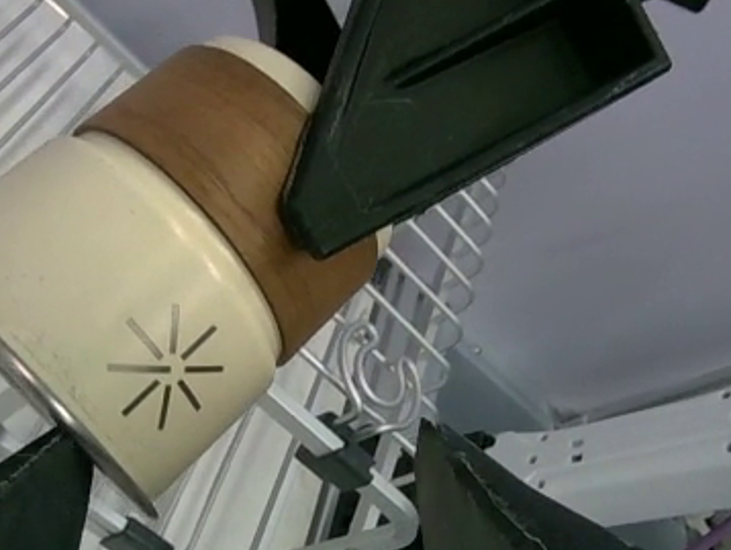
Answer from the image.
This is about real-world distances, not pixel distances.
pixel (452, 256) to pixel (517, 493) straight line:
33.5 centimetres
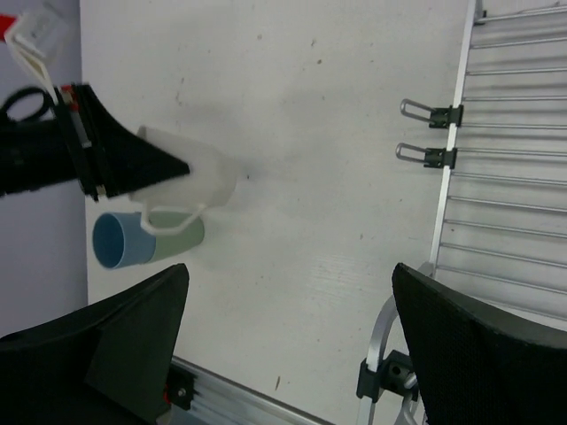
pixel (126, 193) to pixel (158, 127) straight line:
33.8 centimetres
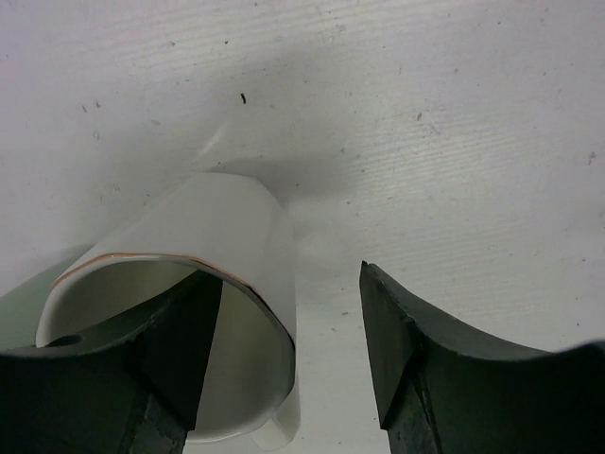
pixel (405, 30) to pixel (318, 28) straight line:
4.2 centimetres
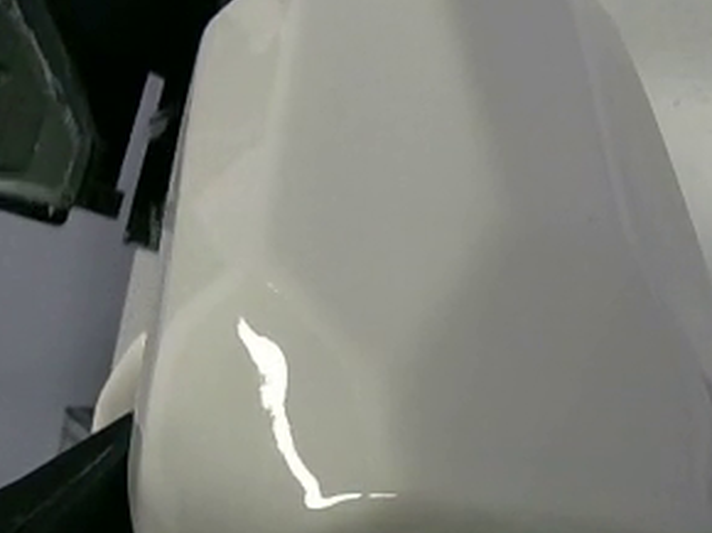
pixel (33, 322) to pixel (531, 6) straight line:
82.5 centimetres
